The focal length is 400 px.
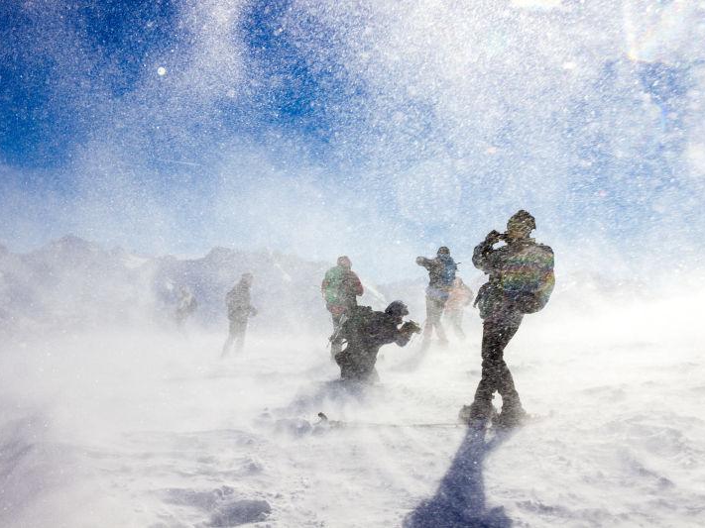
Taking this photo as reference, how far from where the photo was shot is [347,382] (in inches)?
278

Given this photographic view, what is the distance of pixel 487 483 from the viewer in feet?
10.8

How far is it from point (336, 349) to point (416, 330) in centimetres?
241

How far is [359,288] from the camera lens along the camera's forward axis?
9199mm

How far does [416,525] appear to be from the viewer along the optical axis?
2.77m

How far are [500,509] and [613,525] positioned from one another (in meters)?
0.68

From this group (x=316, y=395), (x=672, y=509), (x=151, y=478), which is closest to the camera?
(x=672, y=509)

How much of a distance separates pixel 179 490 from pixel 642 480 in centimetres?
359

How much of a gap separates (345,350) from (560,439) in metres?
4.13

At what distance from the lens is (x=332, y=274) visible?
375 inches

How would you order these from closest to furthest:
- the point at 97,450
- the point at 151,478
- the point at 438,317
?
the point at 151,478 → the point at 97,450 → the point at 438,317

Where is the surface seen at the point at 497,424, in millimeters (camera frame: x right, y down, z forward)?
(1580, 1764, 4429)

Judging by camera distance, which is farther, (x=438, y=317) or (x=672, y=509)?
(x=438, y=317)

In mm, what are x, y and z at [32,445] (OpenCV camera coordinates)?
(-3409, 1940, 4222)

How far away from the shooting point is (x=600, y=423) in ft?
13.7

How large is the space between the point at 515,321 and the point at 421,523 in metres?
2.41

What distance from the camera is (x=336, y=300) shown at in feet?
30.4

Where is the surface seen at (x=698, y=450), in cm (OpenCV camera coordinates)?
(284, 154, 336)

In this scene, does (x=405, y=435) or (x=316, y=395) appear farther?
(x=316, y=395)

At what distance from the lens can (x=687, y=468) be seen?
313 cm

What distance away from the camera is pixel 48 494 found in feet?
10.4

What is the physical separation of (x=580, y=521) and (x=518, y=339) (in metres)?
10.3

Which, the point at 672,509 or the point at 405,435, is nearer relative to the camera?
the point at 672,509
